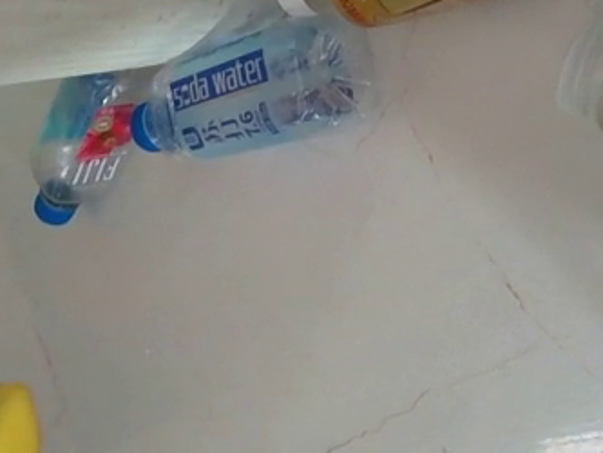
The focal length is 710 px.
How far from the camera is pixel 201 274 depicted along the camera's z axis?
1.592 ft

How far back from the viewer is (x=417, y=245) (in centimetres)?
36.2

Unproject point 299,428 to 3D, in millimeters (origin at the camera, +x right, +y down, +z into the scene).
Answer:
(-1, 123, 450)

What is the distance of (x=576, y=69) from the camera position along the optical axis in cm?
24.6

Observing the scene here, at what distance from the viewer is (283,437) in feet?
1.517

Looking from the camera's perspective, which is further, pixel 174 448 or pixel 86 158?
pixel 174 448

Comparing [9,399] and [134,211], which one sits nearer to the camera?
[9,399]

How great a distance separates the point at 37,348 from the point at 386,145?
452 millimetres

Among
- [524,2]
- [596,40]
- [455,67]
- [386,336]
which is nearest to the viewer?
[596,40]

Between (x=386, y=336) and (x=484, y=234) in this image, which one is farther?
(x=386, y=336)

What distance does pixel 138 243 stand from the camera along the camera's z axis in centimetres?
53.1

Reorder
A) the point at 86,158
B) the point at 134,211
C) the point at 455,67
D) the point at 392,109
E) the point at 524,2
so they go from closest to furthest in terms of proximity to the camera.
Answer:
the point at 524,2 < the point at 455,67 < the point at 392,109 < the point at 86,158 < the point at 134,211

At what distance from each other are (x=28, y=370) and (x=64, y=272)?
0.468 feet

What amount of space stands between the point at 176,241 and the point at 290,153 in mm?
131

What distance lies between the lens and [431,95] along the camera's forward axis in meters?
0.338

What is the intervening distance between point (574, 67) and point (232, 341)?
301mm

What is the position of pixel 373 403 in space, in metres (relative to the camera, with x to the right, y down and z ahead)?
(0.040, 0.097, 0.404)

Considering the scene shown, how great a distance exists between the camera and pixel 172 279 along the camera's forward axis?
509 mm

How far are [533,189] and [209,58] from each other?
172mm

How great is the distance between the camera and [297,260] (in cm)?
42.2

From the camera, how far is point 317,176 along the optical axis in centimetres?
39.8

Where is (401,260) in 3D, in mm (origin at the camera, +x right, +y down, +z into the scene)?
(52, 17, 371)

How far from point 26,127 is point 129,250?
0.166 meters
